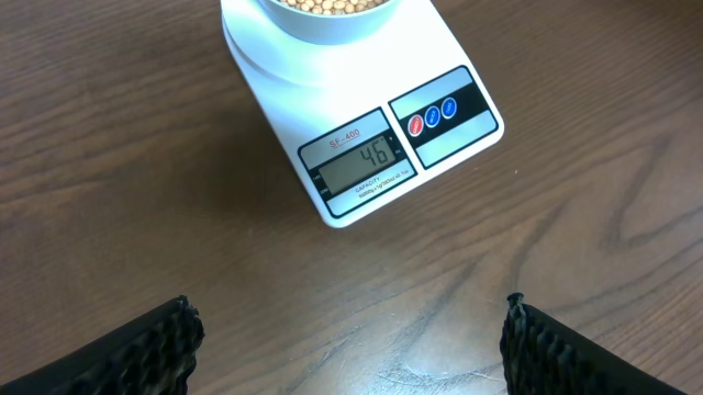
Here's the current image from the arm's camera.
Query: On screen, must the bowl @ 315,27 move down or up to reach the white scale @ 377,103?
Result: down
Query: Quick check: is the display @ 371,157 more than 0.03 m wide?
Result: no
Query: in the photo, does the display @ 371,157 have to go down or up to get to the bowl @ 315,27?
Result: up
